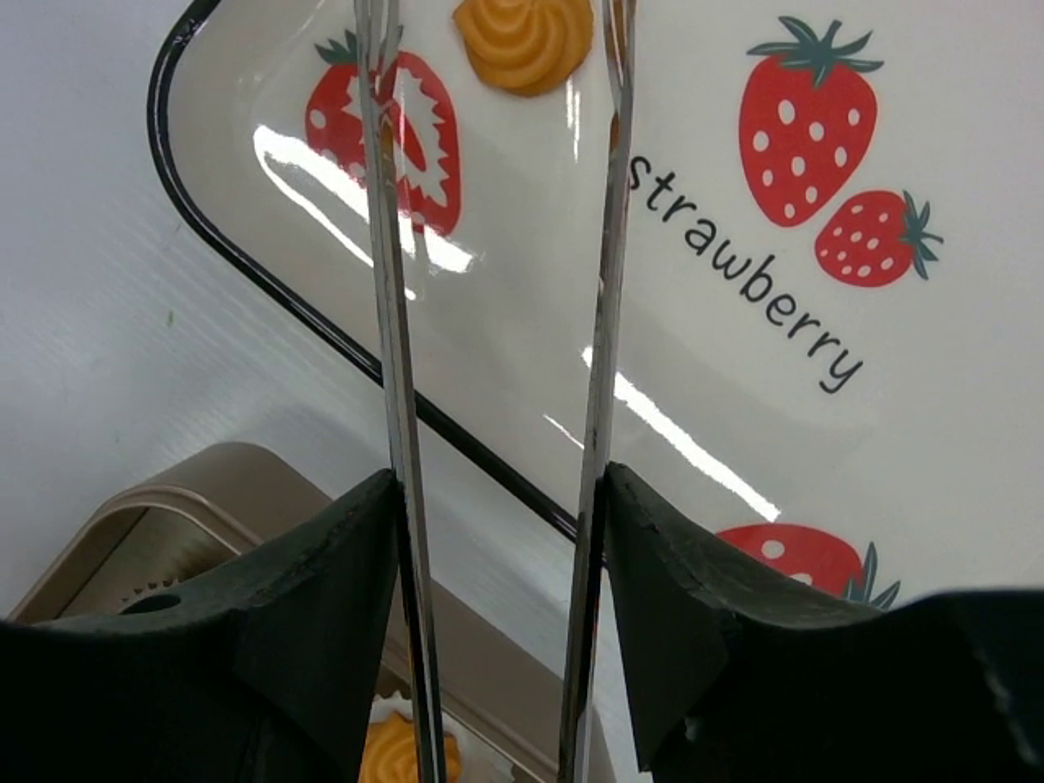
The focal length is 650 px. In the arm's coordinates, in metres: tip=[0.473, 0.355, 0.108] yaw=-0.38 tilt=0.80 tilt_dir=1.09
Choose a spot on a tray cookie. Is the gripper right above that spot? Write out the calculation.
Tray cookie: at (522, 41)
Spot straight below the gripper: (490, 437)
Offset right in the image ~ 0.011 m
Offset up in the image ~ 0.121 m
Image right, in the arm's axes = (cos(yaw), sin(yaw)) = (cos(-0.38), sin(-0.38)) = (0.929, -0.371)
Image up, in the arm's axes = (-sin(yaw), cos(yaw)) = (0.371, 0.929)
Move = offset right * image right + offset up * image up = 0.011 * (0.929, -0.371) + 0.121 * (0.371, 0.929) = (0.055, 0.108) m
New position = tip + move = (0.473, 0.355) + (0.055, 0.108) = (0.528, 0.463) m
Length of the move = sqrt(0.055**2 + 0.108**2) = 0.121 m
Lined up (within 0.02 m)? 0.121 >= 0.02, so no
